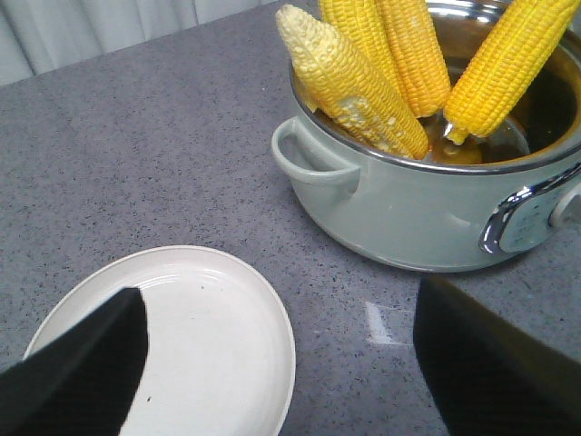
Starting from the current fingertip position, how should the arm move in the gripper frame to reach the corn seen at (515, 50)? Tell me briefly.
Should be 18.9 centimeters right, 4.8 centimeters up and 27.0 centimeters forward.
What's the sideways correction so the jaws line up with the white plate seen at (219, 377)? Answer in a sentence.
I'd say 4.3 centimeters left.
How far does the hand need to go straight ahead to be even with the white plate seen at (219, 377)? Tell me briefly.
16.1 centimeters ahead.
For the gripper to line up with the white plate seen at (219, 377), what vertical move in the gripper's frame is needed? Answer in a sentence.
Moving 17.4 centimeters down aligns it.
